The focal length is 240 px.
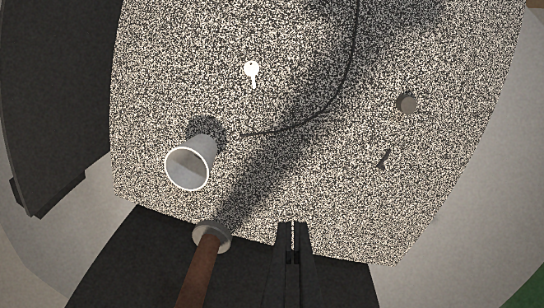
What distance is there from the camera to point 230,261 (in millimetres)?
564

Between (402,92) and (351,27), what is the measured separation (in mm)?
136

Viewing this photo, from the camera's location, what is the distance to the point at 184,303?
1.005 ft

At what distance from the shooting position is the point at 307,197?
0.439 meters

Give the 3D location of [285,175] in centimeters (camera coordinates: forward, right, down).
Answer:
(42.3, 2.5, 3.8)

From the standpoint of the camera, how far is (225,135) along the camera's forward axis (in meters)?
0.400

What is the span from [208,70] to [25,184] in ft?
1.545

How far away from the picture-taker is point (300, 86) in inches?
14.04

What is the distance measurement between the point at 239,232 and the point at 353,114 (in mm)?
338

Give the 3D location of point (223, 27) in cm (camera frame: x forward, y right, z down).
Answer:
(32.6, -7.7, -19.6)

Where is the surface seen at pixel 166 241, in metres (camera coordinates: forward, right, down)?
(0.555, -0.284, 0.227)

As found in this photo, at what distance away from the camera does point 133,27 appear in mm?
326

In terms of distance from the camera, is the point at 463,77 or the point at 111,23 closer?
the point at 463,77

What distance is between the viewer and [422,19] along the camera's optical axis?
0.937 feet

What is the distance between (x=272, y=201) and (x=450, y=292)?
2.635 metres

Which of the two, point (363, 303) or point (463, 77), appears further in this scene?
point (363, 303)

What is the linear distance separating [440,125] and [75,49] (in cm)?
78.1

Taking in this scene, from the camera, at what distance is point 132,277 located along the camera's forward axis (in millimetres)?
425

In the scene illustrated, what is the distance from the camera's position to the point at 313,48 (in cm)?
33.0

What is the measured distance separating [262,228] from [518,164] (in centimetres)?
191.4
